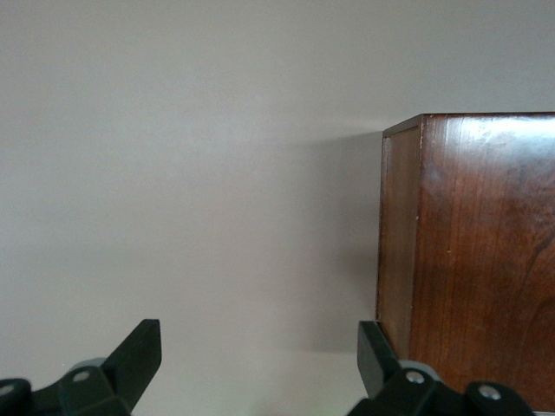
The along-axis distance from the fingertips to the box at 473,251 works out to 21 cm.
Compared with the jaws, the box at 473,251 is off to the right.
